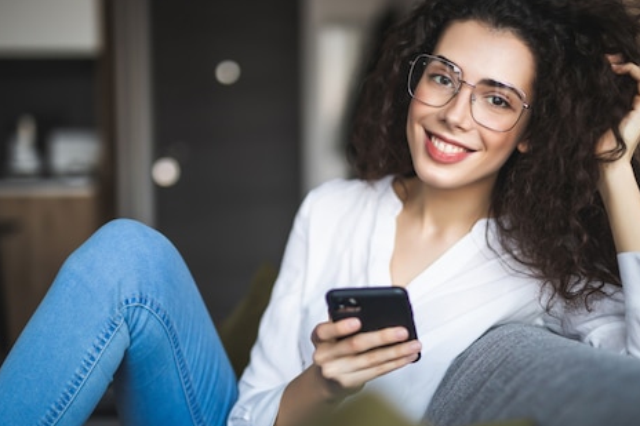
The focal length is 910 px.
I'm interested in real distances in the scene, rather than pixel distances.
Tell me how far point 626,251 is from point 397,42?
26.2 inches

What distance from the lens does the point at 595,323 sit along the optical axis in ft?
4.67

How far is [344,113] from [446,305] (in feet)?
15.1

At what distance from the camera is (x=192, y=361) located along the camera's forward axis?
1.43 meters

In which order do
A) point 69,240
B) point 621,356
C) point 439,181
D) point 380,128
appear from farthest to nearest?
point 69,240 → point 380,128 → point 439,181 → point 621,356

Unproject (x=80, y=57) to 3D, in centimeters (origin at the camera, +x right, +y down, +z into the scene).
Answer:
(-149, -97, 578)

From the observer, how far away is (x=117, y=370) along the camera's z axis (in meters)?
1.39

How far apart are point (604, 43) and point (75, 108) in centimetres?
491

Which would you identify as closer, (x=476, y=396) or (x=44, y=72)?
(x=476, y=396)

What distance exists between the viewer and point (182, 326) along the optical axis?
55.9 inches

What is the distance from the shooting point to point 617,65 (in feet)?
4.80

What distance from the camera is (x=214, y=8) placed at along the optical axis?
622 centimetres

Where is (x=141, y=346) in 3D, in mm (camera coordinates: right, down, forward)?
(-260, 195, 1340)

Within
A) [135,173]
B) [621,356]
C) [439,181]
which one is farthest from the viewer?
[135,173]

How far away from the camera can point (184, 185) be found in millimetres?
6261

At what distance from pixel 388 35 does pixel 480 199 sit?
17.1 inches

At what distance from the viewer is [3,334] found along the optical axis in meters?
4.40

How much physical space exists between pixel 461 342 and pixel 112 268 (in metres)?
0.56

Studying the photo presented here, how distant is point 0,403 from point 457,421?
0.60 m

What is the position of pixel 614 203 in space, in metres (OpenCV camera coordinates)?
(0.45, -0.01, 1.38)

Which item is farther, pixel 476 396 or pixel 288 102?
pixel 288 102

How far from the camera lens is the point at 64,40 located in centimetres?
548

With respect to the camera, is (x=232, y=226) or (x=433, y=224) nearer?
(x=433, y=224)
